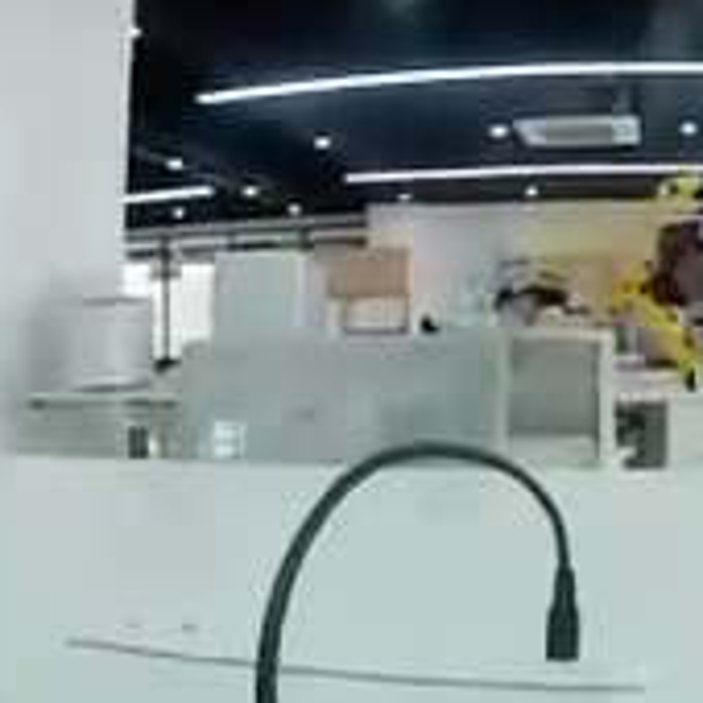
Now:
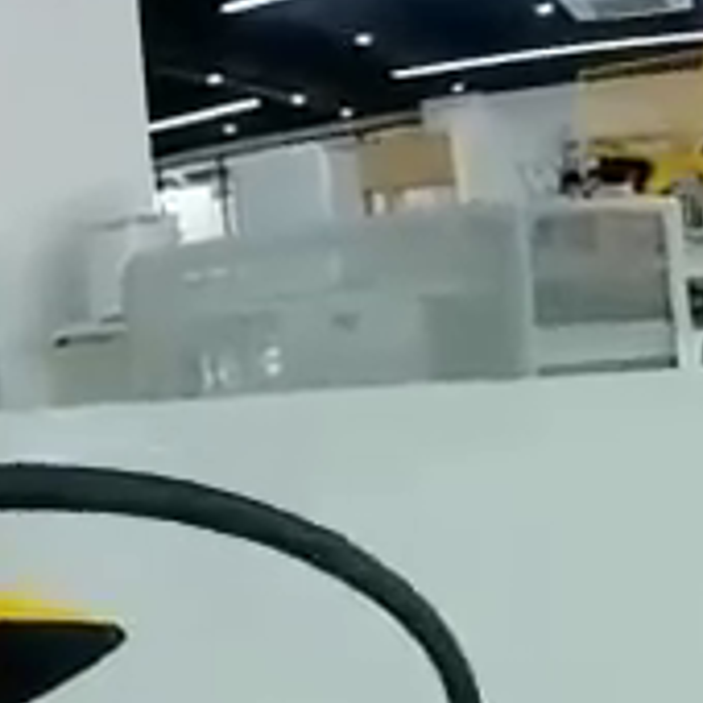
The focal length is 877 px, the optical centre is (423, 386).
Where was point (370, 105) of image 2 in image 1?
[317, 204]
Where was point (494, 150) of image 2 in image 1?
[442, 266]
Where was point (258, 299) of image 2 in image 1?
[292, 389]
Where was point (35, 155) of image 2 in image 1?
[25, 222]
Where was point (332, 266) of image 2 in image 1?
[355, 370]
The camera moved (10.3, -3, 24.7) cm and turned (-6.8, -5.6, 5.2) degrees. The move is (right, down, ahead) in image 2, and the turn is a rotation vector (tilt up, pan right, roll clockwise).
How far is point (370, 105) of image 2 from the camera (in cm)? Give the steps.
Same point in image 1: (317, 204)
Lens distortion: too large to triangulate
Estimated depth ~ 533.4 cm
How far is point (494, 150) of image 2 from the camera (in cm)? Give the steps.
Same point in image 1: (442, 266)
Lens distortion: too large to triangulate
Estimated depth ~ 540.0 cm
